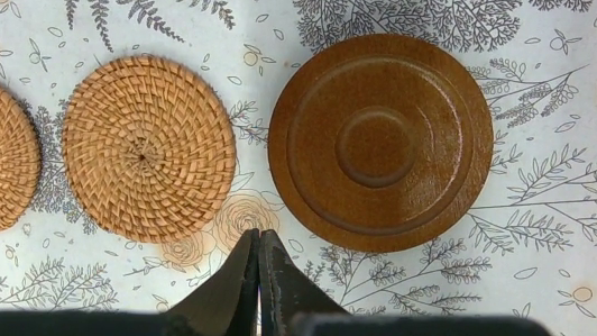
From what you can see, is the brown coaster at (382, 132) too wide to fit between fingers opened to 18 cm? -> no
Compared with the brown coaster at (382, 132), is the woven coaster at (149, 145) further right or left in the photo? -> left
